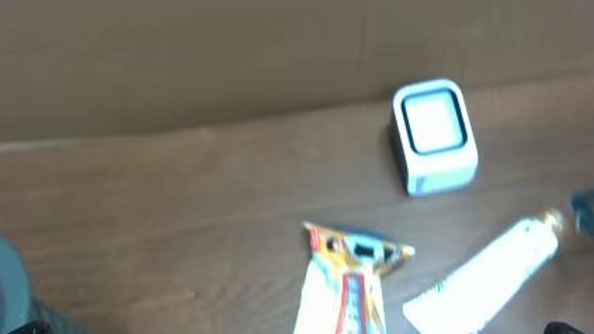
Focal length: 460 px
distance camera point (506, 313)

Approximately 53.3 centimeters.

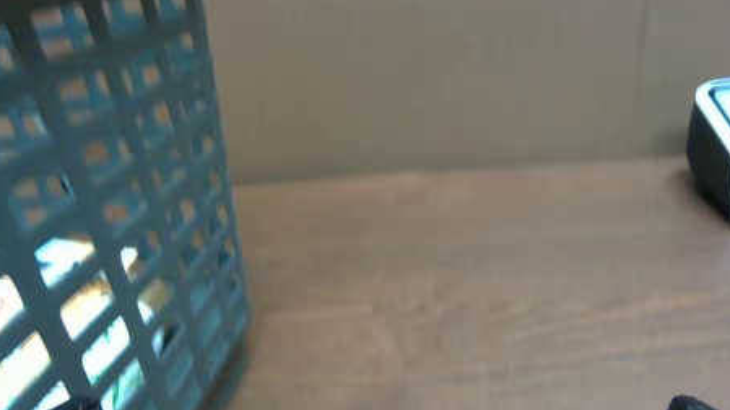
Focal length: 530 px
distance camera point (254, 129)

Approximately 67.8 centimeters.

